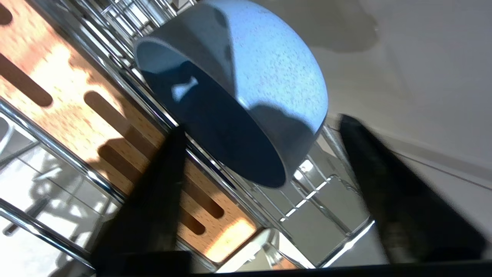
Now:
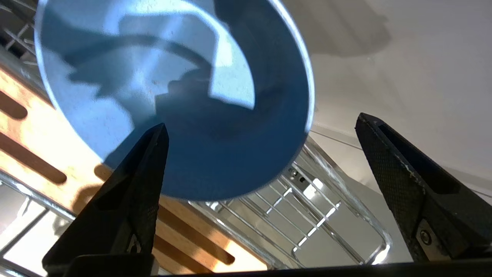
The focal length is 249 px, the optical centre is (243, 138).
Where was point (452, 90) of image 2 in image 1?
[457, 64]
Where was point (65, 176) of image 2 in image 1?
[51, 98]
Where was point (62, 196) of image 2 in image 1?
[48, 122]
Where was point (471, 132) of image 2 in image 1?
[468, 112]
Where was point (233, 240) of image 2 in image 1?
[224, 192]
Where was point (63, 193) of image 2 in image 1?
[49, 118]
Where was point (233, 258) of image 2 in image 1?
[222, 212]
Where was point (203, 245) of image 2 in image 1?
[193, 193]
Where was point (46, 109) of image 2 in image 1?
[34, 19]
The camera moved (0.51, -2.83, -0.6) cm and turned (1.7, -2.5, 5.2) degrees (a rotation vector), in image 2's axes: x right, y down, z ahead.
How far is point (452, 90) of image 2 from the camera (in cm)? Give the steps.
Match in image 1: (457, 64)
Lens distortion: too large to triangulate
Depth ≈ 18.4 cm
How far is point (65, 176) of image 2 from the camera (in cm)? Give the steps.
Match in image 1: (51, 98)
Lens distortion: small
With the camera's turn undone = (51, 98) rotated by (-1.7, 2.5, -5.2) degrees = (66, 123)
Disparity in y = 123 - 176 = -53 px
Pixels from centre = 123 - 138 = -15 px
Depth = (focal length × move down - pixels from centre × move ahead) / disparity = (249 × (-2.83) - (-15) × (-0.6)) / (-53) = (-704.67 - 9) / (-53) = -713.67 / (-53) = 13.5 cm
